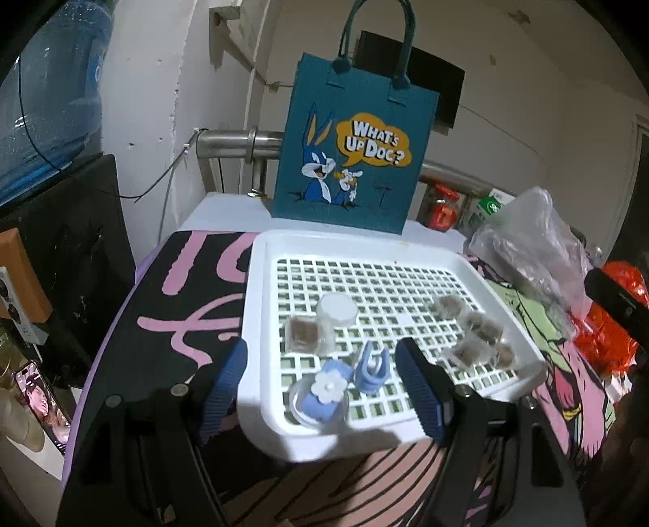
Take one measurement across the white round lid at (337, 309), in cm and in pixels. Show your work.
True size ≈ 3.8 cm
Edge pixels: (317, 305), (357, 313)
Size in pixels = √((357 - 317)² + (313 - 305)²) = 41 px
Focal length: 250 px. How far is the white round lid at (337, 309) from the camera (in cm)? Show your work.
Distance from the camera = focal length × true size / size in pixels = 250 × 3.8 / 41 = 23.2 cm
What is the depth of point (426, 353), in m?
0.216
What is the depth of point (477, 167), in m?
1.576
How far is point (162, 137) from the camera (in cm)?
28.9
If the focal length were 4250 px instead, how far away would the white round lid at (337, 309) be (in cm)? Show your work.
Distance from the camera = focal length × true size / size in pixels = 4250 × 3.8 / 41 = 393.9 cm
